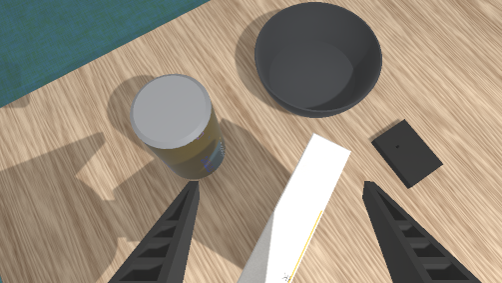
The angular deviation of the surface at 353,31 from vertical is 14°.
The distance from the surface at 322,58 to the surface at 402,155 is 14.4 centimetres.
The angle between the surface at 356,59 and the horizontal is 67°.
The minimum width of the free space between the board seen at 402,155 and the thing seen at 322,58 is 4.3 centimetres.
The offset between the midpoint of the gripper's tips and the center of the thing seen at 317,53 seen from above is 18.3 centimetres.
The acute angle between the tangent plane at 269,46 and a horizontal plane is 71°.
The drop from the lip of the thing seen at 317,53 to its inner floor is 5.1 centimetres.
